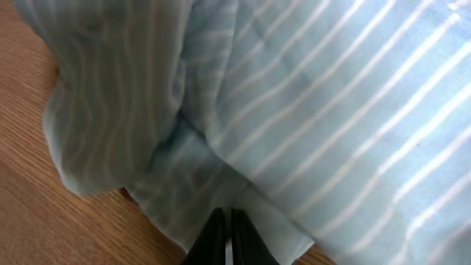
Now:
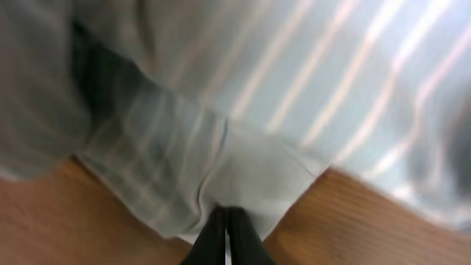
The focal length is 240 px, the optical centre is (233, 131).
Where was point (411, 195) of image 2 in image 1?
out of view
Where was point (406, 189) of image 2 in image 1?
out of view
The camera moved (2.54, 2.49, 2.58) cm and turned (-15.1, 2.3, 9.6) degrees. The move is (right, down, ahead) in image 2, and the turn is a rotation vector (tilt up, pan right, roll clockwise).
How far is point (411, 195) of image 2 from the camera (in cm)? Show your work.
In image 1: out of view, so can't triangulate
Depth by eye ≈ 8.3 cm
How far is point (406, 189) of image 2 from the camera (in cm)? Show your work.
In image 1: out of view, so can't triangulate
Depth by eye ≈ 8.4 cm
